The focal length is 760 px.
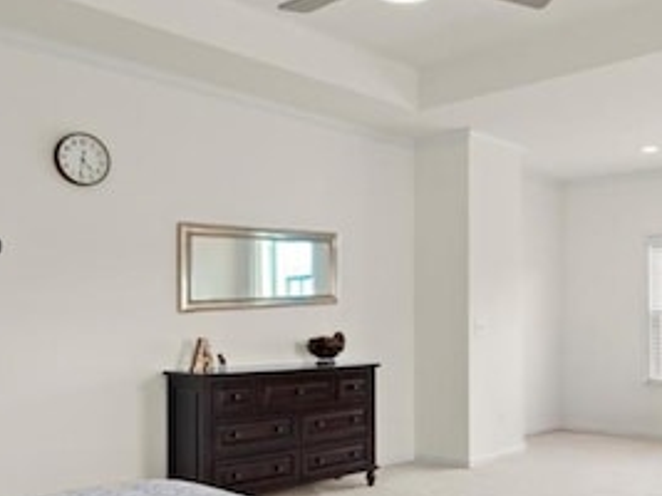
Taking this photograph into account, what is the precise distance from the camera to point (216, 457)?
4.48 m

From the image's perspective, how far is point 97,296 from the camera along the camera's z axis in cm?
456

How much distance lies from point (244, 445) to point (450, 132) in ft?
9.54

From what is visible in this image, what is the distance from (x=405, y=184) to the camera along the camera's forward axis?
20.7 ft

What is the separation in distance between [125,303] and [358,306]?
1.86 metres

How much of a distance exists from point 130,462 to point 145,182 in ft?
5.40

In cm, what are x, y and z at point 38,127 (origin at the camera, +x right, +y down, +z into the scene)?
(-150, -61, 443)

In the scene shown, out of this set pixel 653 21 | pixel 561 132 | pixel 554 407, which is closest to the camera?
pixel 653 21

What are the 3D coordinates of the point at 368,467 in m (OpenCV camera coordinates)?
(0.26, 1.53, 5.23)

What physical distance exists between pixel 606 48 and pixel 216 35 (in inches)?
84.7

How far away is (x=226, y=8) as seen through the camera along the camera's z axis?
445 centimetres

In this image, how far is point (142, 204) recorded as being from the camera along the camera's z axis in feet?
15.7

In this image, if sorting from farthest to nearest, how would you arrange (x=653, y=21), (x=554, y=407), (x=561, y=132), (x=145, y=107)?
(x=554, y=407) → (x=561, y=132) → (x=145, y=107) → (x=653, y=21)

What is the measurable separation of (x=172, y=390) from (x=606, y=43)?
3247mm

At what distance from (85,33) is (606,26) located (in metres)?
2.79

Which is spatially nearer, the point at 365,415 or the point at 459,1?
the point at 459,1

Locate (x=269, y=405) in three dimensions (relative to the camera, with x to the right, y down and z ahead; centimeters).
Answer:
(-37, 98, 475)

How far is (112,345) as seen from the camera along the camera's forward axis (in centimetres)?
458

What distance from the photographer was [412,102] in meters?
5.44

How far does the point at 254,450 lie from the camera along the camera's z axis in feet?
15.3

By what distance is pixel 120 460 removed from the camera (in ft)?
14.9

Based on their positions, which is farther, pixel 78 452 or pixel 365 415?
pixel 365 415

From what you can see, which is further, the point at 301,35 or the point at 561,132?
the point at 561,132
